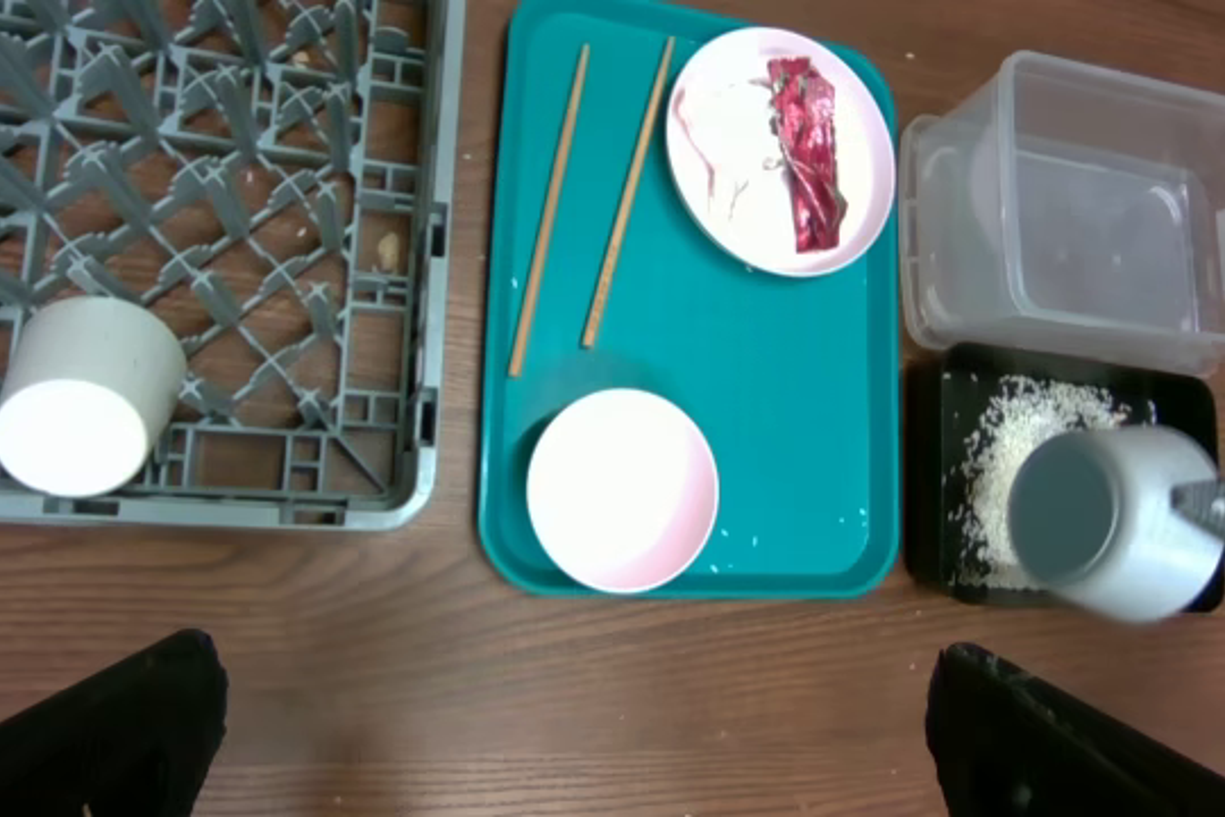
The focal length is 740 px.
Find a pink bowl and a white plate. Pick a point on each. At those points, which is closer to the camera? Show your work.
Pink bowl: pixel (624, 466), depth ≈ 46.4 cm
White plate: pixel (761, 237), depth ≈ 53.0 cm
Comparison: 46.4 < 53.0
Answer: pink bowl
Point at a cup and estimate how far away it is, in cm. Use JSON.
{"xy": [100, 364], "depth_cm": 32.0}
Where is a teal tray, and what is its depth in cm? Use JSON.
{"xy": [765, 350], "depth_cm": 52.8}
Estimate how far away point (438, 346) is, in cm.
36.4
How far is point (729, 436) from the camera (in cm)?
51.2
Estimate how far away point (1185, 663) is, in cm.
60.8
